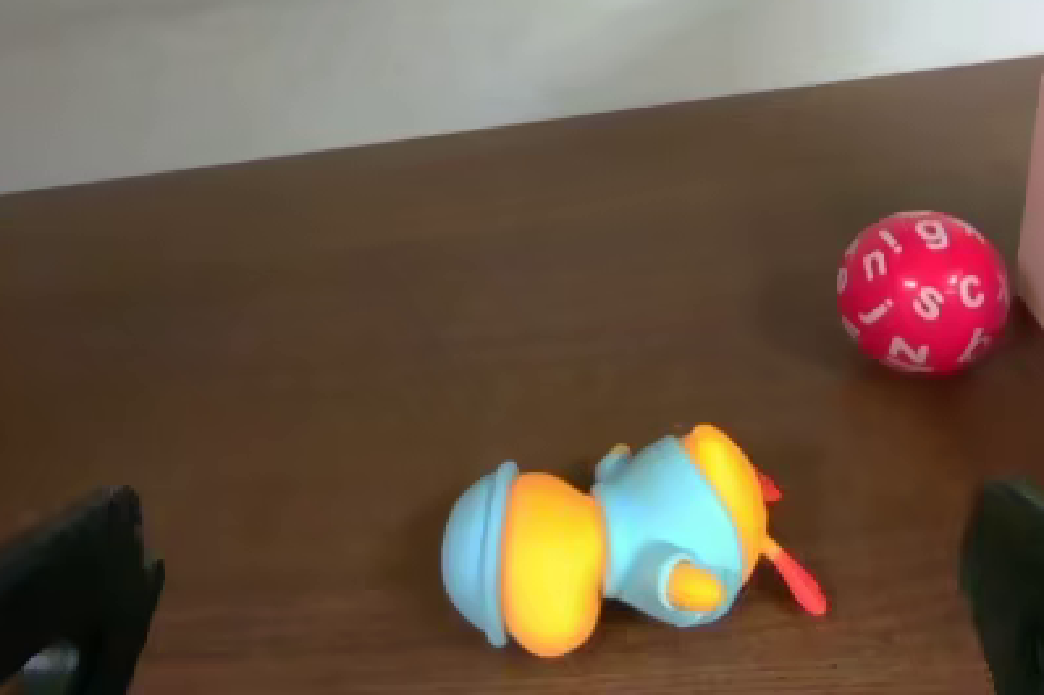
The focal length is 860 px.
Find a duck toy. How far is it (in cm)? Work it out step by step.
Position in the image: (654, 541)
Edges: (441, 570), (768, 519)
Apparent size = √((768 − 441)² + (570 − 519)²) = 331 px
Real size ≈ 10.0 cm
Depth = focal length × real size / apparent size = 860 × 10.0 / 331 = 26.0 cm
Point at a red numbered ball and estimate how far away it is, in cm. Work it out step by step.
Position in the image: (922, 274)
Edges: (838, 293), (1008, 293)
Apparent size = 1008 − 838 = 170 px
Real size ≈ 6.2 cm
Depth = focal length × real size / apparent size = 860 × 6.2 / 170 = 31.4 cm
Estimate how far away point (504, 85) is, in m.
0.62
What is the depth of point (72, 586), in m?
0.08
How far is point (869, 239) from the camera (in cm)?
34.1
